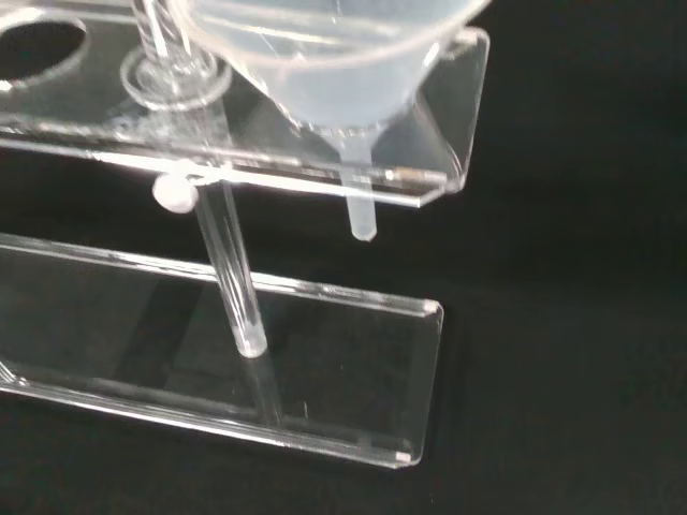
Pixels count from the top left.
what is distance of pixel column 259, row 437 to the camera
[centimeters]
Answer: about 32.7 centimeters
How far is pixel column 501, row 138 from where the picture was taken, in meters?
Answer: about 0.462 meters
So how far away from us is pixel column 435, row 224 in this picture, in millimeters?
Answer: about 414 millimeters
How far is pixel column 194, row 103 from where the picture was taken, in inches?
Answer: about 8.0 inches
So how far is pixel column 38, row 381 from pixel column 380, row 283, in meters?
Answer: about 0.193 meters
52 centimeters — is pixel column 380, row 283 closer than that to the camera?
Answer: yes
